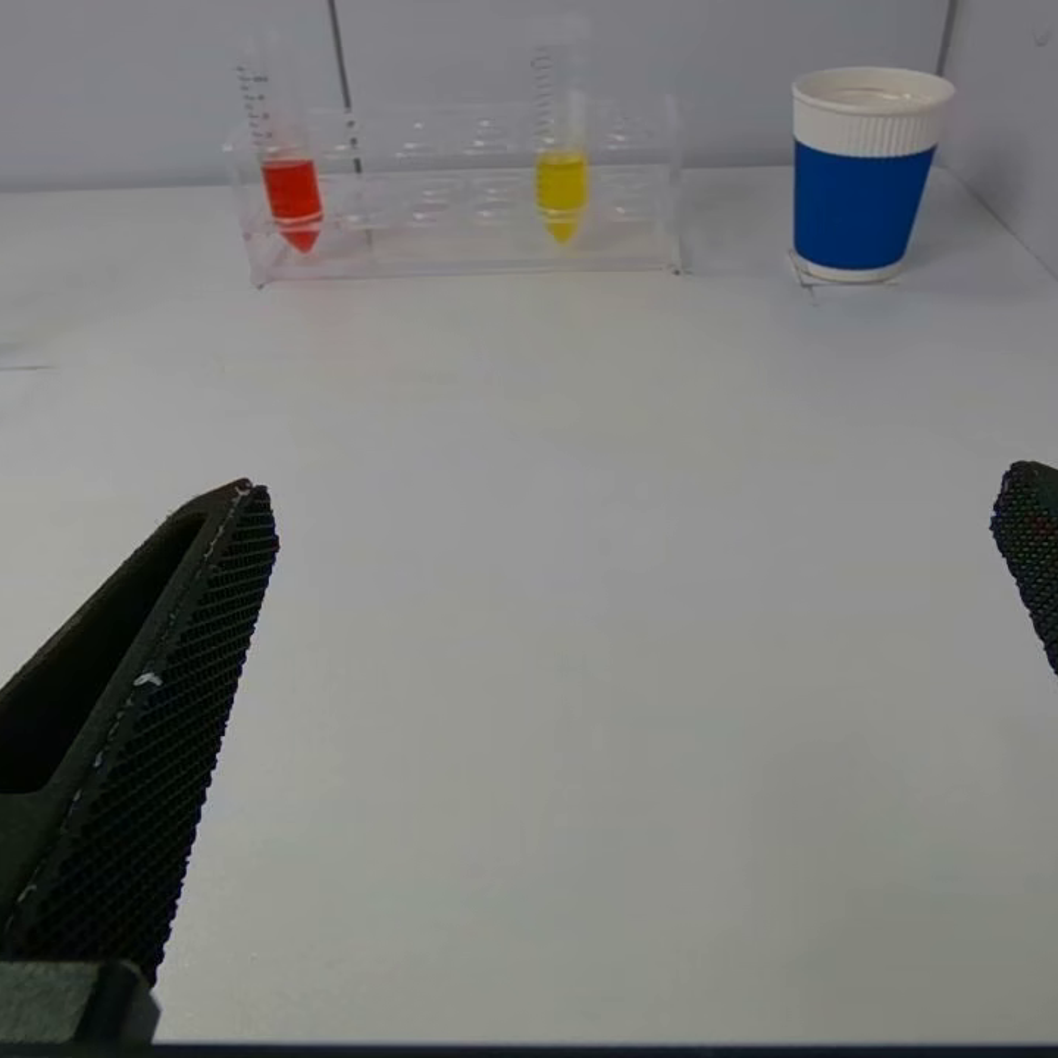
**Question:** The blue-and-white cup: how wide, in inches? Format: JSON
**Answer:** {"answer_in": 2.5}

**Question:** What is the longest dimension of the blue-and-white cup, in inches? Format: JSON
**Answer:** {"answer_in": 4.3}

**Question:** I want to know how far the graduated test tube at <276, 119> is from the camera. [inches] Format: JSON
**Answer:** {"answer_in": 21.7}

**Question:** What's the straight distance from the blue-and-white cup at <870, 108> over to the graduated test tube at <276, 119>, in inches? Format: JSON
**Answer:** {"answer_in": 13.0}

